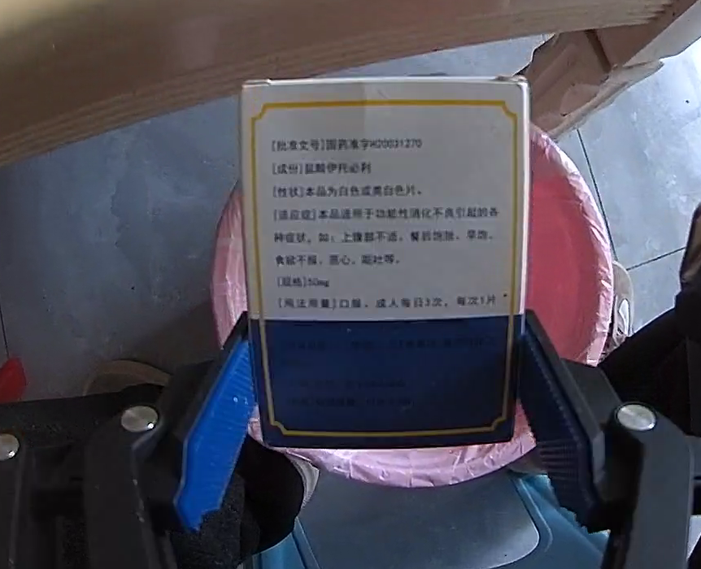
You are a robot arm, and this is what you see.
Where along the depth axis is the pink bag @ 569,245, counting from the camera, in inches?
13.0 inches or so.

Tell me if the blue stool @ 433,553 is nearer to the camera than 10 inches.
no

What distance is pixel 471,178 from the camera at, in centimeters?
Around 9.6 centimeters.

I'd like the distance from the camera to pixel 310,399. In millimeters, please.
111 millimeters, roughly.

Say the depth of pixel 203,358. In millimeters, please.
About 554 millimeters.

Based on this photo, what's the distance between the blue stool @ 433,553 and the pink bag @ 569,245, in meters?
Around 0.424 meters.

